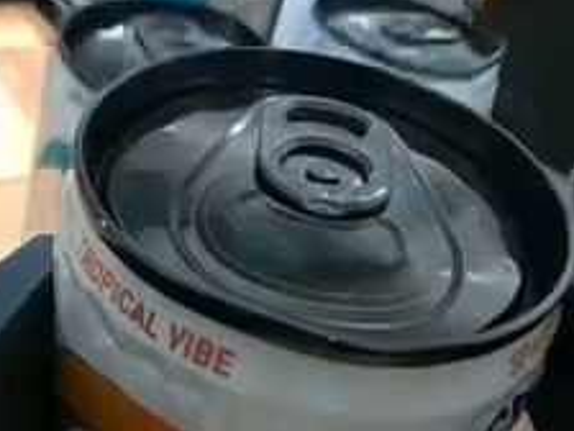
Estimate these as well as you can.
Can you estimate how far point 280,393 is from the black-topped can near 301,273?
Answer:
About 1.2 cm.
Can you tell how far the black-topped can near 301,273 is from the camera?
Answer:
About 8.1 cm.
For this image, determine the depth of point 447,224.
Answer:
About 9.4 cm.
How much distance separates the camera from point 293,265?
Answer:
About 8.2 cm.
Depth of point 280,393 from the viewer?
Answer:
About 7.6 cm.
How far away does point 134,173 sit from the point where this was shot?
Answer:
About 8.9 cm.
Estimate how far from the lens point 183,345 is.
Answer:
About 7.5 cm.
